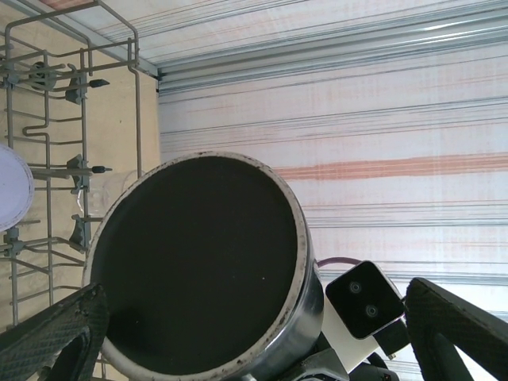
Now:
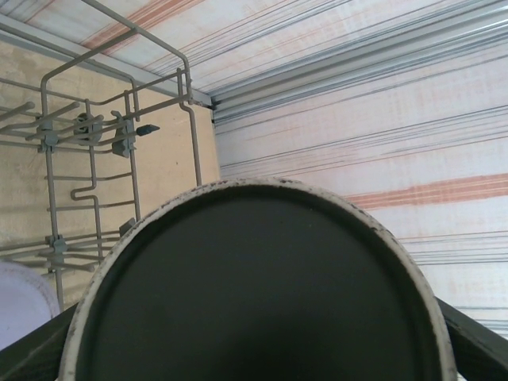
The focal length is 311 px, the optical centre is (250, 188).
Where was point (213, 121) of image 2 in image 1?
[158, 90]
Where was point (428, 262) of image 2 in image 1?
[322, 225]
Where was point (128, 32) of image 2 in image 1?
[90, 3]
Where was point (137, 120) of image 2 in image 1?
[90, 74]
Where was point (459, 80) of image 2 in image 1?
[359, 84]
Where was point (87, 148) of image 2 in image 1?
[43, 91]
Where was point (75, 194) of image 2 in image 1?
[27, 131]
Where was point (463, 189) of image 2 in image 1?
[353, 170]
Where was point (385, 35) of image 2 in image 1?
[307, 38]
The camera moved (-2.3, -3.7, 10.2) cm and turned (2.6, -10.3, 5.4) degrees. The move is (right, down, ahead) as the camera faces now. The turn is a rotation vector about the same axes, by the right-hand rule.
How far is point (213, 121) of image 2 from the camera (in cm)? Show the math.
In image 1: (158, 90)
Lens distortion: small
Corrected for the turn = (158, 90) rotated by (-2.6, 10.3, -5.4) degrees = (209, 115)
Shift in y = 115 − 121 = -6 px, too small to triangulate
Estimated depth ≈ 65.6 cm
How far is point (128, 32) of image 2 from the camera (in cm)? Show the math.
In image 1: (90, 3)
Lens distortion: small
Corrected for the turn = (90, 3) rotated by (-2.6, 10.3, -5.4) degrees = (144, 46)
Shift in x = 144 − 128 = 16 px
Pixels from centre = 144 − 250 = -106 px
Depth = (focal length × move right − pixels from centre × move ahead) ÷ shift = (311 × (-2.3) − (-106) × 10.2) ÷ 16 = (-715.3 − (-1081.2)) ÷ 16 = 365.9 ÷ 16 = 22.9 cm
